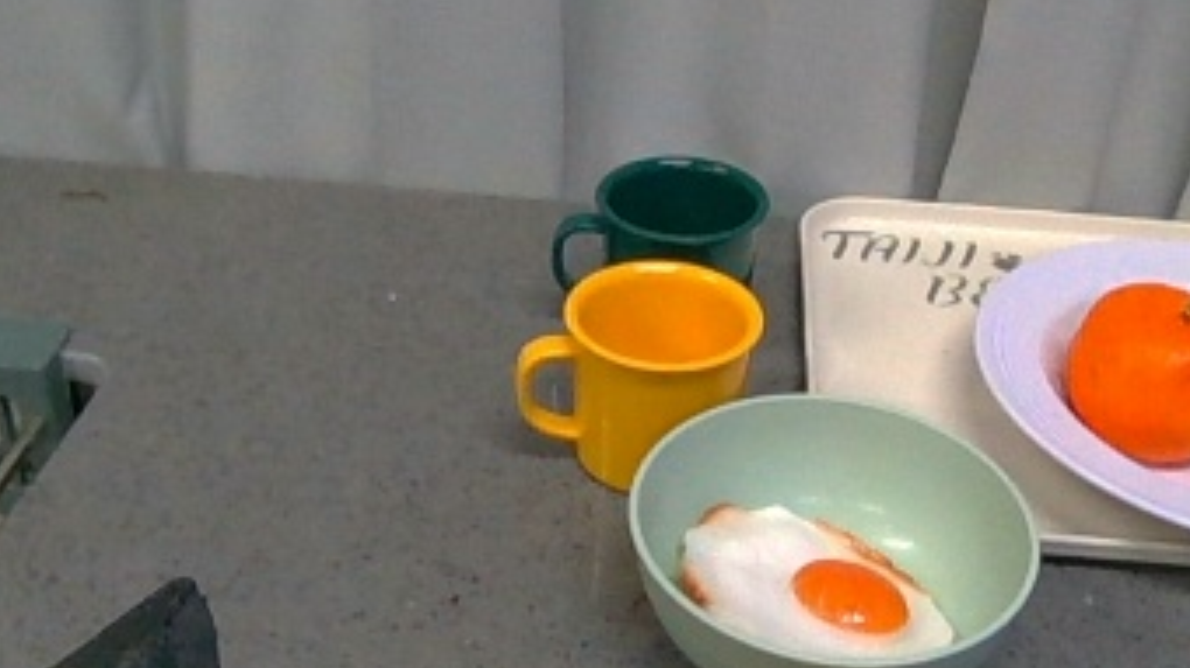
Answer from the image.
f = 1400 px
Query: If you average the pixel positions of the orange at pixel [1163, 365] and the yellow mug, is the result to the right or left of the yellow mug?
Result: Right
Query: Would a robot be mistaken if it reported that the orange at pixel [1163, 365] appears left of the yellow mug in the camera image?
Result: Yes
